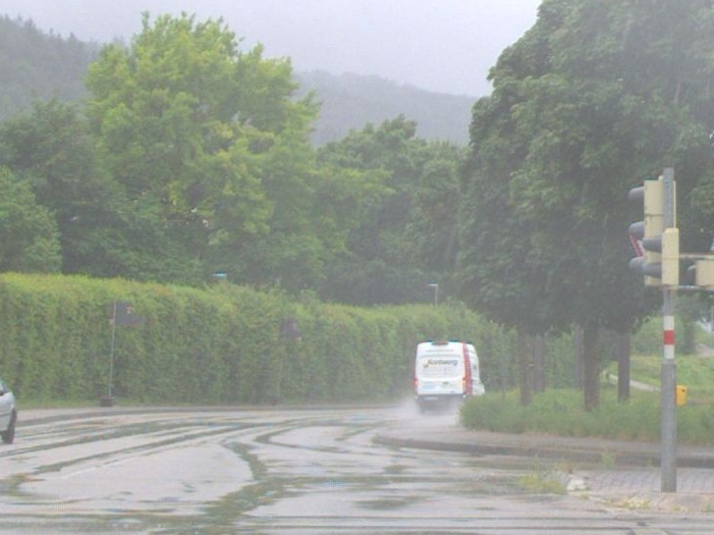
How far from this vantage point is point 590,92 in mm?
52954

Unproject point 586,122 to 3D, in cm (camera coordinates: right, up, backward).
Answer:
(362, 227, -5286)

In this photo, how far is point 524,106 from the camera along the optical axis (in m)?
64.3

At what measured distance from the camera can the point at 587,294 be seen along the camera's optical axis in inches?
2511

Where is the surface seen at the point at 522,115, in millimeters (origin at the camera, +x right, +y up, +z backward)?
(3196, 2897, -64721)

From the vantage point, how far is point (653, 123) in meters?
52.6

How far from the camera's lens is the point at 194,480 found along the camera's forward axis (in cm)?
3790

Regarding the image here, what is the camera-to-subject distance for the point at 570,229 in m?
54.3

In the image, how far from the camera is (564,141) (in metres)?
53.7

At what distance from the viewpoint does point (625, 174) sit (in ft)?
175

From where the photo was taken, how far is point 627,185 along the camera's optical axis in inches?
2099
